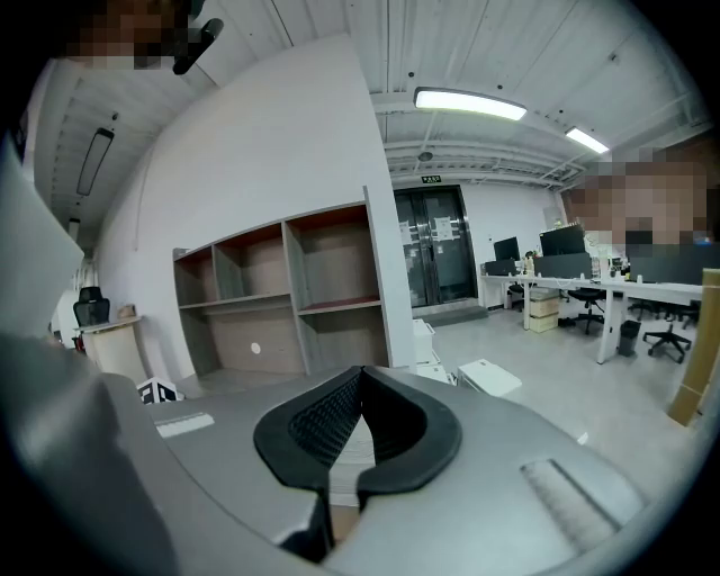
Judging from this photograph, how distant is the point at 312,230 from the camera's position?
0.577 meters

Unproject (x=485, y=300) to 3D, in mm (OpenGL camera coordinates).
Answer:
(2541, -351, -3101)

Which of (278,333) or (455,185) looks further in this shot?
(455,185)

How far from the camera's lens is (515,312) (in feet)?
8.741

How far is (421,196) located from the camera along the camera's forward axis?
10.559ft

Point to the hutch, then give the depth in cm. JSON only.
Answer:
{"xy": [282, 293], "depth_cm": 47.3}

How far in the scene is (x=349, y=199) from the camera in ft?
1.865

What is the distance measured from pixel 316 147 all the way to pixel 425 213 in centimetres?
317.2

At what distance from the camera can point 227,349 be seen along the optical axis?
0.644 m

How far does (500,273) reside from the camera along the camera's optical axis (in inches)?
96.86

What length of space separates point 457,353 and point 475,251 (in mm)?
2288

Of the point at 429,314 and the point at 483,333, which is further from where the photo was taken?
the point at 429,314

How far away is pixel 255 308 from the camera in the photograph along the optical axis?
615 mm

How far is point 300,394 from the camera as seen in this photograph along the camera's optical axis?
0.072 meters

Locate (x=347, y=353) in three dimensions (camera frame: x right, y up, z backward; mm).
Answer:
(-60, -256, -597)

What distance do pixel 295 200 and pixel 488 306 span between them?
3.920 m

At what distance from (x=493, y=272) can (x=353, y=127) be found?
321.6 centimetres

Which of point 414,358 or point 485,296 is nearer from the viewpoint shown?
point 414,358
